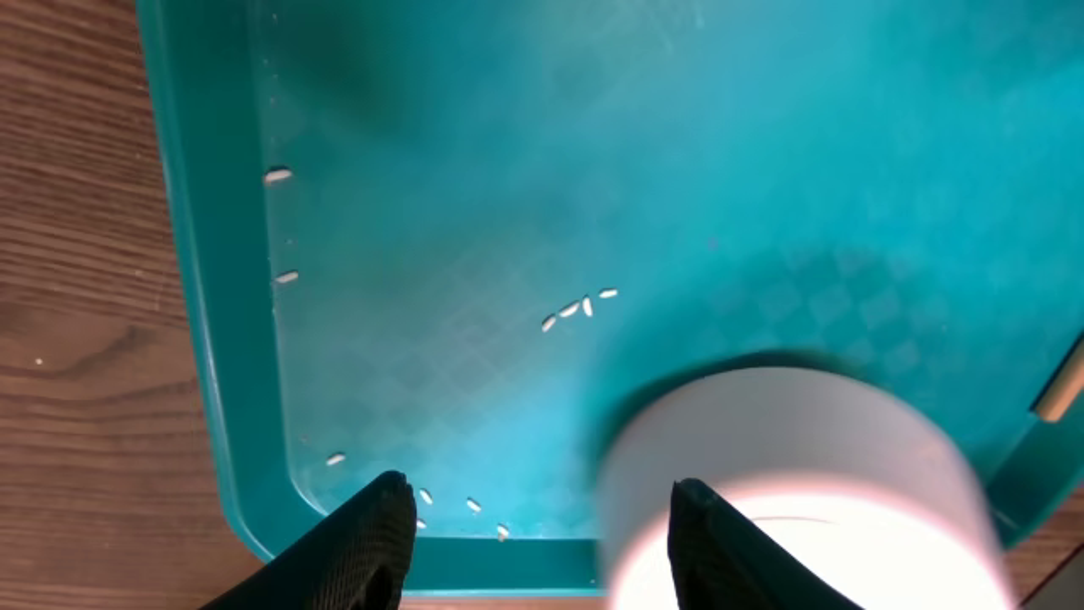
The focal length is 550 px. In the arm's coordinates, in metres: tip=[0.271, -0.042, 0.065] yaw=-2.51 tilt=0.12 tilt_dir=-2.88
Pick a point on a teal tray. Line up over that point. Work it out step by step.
Teal tray: pixel (781, 163)
Going straight down, the gripper lands at: (514, 305)
Gap right in the picture ≈ 0.071 m
Gap up in the picture ≈ 0.040 m
Picture right, in the arm's axes = (cos(yaw), sin(yaw)) = (cos(-2.51), sin(-2.51)) = (-0.807, -0.590)
Picture up, in the arm's axes = (-sin(yaw), cos(yaw)) = (0.590, -0.807)
Move = gap right × picture right + gap up × picture up = 0.071 × (-0.807, -0.590) + 0.040 × (0.590, -0.807) = (-0.034, -0.074) m
Target = tip + move = (0.271, -0.042) + (-0.034, -0.074) = (0.237, -0.116) m
Length of the move = √((-0.034)² + (-0.074)²) = 0.081 m
Already lined up (within 0.02 m)? 0.081 ≥ 0.02, so no
